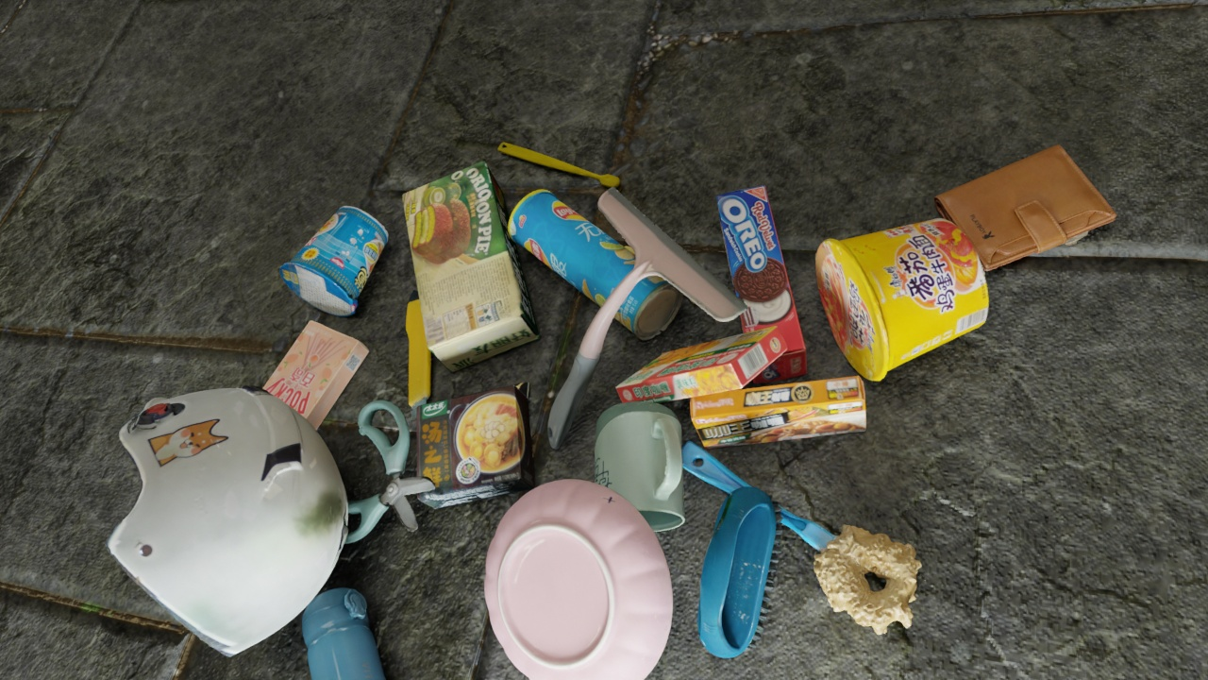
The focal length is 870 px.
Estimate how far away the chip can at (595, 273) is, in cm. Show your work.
Opposite edges: (517, 203), (671, 322)
Real span parallel to the image plane: about 21.2 cm
Apparent span = sqrt((671 - 517)^2 + (322 - 203)^2) = 195 px
Distance from the camera = focal length * real span / apparent span = 870 * 21.2 / 195 = 94.6 cm
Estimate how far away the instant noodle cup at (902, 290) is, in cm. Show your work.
Opposite edges: (828, 321), (974, 248)
Real span parallel to the image plane: about 15.1 cm
Apparent span = sqrt((974 - 828)^2 + (321 - 248)^2) = 163 px
Distance from the camera = focal length * real span / apparent span = 870 * 15.1 / 163 = 80.6 cm
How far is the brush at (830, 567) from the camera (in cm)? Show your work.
Opposite edges: (682, 465), (917, 577)
Real span parallel to the image plane: about 23.1 cm
Apparent span = sqrt((917 - 682)^2 + (577 - 465)^2) = 260 px
Distance from the camera = focal length * real span / apparent span = 870 * 23.1 / 260 = 77.3 cm
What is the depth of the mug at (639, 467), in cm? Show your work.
Opposite edges: (655, 402), (655, 531)
Real span parallel to the image plane: about 11.8 cm
Apparent span = 531 - 402 = 129 px
Distance from the camera = focal length * real span / apparent span = 870 * 11.8 / 129 = 79.6 cm
